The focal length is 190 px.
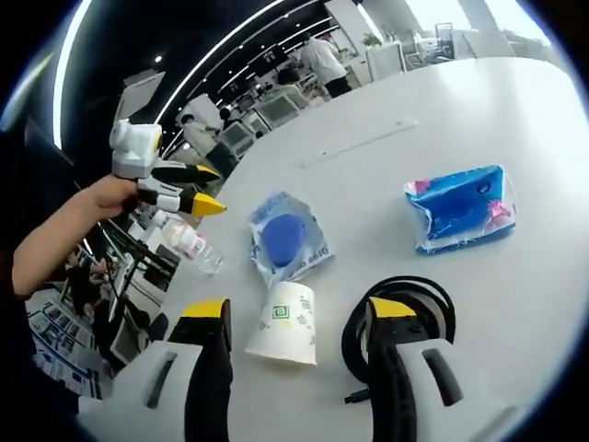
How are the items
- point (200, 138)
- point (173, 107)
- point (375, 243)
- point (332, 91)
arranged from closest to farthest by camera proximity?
1. point (375, 243)
2. point (332, 91)
3. point (200, 138)
4. point (173, 107)

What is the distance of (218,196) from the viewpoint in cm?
73.5

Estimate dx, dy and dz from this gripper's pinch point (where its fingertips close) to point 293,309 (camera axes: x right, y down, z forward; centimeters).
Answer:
(-1.5, 3.3, 4.5)

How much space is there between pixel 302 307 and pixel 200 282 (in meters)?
0.322

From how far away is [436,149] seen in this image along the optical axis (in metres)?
0.253

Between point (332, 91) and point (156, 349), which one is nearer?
point (156, 349)

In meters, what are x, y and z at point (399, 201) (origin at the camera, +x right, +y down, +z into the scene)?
(0.140, -0.022, 0.241)

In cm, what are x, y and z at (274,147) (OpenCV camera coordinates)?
(-9.0, -27.7, 74.0)

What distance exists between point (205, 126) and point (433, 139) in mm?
3747

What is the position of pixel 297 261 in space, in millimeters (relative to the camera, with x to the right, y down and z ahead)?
(1, 60, 259)

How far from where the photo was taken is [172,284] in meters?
0.480

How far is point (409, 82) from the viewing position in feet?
1.658

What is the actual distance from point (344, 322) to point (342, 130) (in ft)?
1.591

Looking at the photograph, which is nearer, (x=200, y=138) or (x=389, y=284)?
(x=389, y=284)

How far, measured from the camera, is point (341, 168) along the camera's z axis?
374 millimetres

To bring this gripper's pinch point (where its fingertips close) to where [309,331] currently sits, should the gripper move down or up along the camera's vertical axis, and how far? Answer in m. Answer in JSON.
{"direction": "down", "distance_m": 0.053}

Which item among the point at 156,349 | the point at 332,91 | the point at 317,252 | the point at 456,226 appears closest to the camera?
the point at 156,349

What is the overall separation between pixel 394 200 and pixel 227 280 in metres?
0.317

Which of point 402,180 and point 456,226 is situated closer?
point 456,226

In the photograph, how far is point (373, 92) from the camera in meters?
0.603

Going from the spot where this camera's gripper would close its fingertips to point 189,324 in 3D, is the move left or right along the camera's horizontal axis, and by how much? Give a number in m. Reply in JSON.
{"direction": "left", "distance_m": 0.063}

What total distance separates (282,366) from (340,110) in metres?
0.744

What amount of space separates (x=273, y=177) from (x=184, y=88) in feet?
17.865

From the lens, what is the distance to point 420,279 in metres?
0.146

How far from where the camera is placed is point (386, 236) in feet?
0.723

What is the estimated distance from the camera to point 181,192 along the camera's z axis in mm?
205

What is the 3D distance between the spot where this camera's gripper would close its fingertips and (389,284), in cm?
9.3
